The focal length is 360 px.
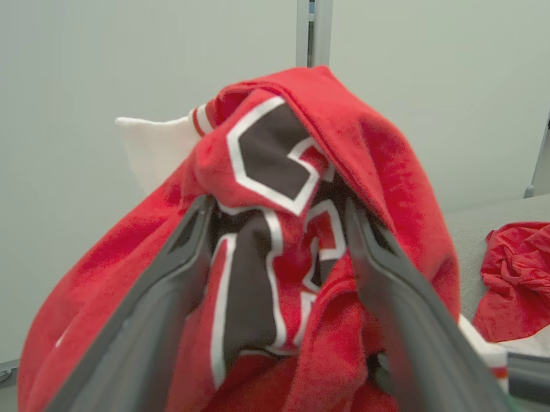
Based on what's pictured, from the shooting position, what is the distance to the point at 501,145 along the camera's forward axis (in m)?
1.156

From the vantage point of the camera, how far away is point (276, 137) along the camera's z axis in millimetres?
104

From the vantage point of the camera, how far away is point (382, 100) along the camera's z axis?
917mm

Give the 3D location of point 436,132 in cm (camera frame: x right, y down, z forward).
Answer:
(46.9, -21.5, 102.7)

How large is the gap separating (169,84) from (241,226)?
69.1cm

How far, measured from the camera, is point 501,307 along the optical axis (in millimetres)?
466

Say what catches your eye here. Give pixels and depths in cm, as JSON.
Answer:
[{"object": "black-and-white numerals", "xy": [271, 177], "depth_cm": 10.0}]

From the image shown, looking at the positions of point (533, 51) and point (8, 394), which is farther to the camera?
point (533, 51)

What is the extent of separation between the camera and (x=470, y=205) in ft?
3.908

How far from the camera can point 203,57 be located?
72.2 centimetres

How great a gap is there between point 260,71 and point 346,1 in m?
0.252

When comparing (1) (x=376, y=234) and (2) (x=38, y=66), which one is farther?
(2) (x=38, y=66)

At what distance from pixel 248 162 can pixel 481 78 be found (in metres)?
1.166

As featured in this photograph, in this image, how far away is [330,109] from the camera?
10.7cm

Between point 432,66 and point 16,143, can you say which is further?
point 432,66

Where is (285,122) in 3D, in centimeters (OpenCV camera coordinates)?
(0.3, -2.5, 10.5)

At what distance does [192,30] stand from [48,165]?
0.383 metres

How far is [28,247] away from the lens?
2.270 ft
